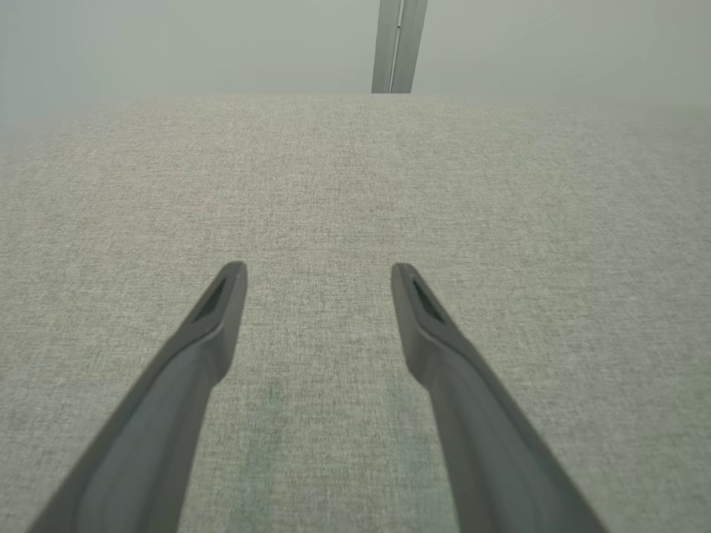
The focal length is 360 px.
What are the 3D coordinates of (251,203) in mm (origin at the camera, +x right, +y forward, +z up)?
(-61, 208, 38)

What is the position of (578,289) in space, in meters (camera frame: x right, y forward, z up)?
(0.104, 0.182, -0.010)

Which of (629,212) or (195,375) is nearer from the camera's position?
(195,375)

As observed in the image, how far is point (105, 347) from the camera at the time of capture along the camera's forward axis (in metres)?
0.14

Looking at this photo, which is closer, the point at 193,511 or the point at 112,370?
the point at 193,511

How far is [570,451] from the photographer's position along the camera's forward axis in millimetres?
136

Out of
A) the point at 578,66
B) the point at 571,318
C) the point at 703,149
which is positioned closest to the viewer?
the point at 571,318

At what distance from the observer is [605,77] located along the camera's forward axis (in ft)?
2.14

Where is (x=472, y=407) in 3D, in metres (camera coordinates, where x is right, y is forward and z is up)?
(0.021, 0.068, -0.025)

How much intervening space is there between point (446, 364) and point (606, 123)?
1.121 ft

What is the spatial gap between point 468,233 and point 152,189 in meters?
0.19

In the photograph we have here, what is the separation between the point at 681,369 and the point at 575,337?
4.2 centimetres

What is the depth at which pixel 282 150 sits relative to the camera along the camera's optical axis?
252mm

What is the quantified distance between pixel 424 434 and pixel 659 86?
0.83 m

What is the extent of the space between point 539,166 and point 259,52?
527 mm

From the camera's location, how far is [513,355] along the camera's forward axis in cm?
15.7

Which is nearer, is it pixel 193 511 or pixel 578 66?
pixel 193 511

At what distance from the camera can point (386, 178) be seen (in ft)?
0.76

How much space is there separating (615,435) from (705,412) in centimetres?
4.1

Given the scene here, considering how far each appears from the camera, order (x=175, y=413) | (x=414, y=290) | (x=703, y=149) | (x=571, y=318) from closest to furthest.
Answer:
(x=175, y=413) → (x=414, y=290) → (x=571, y=318) → (x=703, y=149)

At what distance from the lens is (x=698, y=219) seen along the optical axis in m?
0.23

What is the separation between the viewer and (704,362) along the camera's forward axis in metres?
0.16

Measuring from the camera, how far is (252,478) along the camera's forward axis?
0.12 m
